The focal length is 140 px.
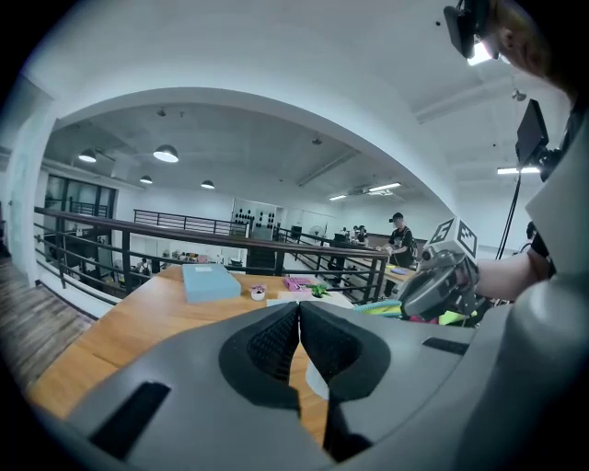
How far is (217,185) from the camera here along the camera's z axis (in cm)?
547.2

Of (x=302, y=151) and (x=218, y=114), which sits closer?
(x=218, y=114)

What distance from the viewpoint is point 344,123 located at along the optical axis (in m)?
1.073

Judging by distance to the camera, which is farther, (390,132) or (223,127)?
(223,127)

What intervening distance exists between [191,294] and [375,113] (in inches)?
90.95

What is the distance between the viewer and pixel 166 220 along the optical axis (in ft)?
16.147

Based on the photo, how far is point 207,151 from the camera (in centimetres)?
403.2

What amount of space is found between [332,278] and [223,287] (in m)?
2.601

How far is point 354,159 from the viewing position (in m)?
3.662

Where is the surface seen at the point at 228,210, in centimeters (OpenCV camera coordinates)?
(-306.4, -108.5, 594.8)

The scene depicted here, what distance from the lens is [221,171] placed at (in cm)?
538.7

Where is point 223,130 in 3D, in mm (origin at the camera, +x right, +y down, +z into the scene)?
(-1939, -2781, 2956)

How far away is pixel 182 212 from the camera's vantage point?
5165 millimetres

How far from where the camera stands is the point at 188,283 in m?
0.493

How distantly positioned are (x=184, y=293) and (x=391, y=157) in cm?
216.7

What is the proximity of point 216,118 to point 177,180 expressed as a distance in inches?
159.88

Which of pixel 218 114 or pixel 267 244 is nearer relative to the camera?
pixel 267 244
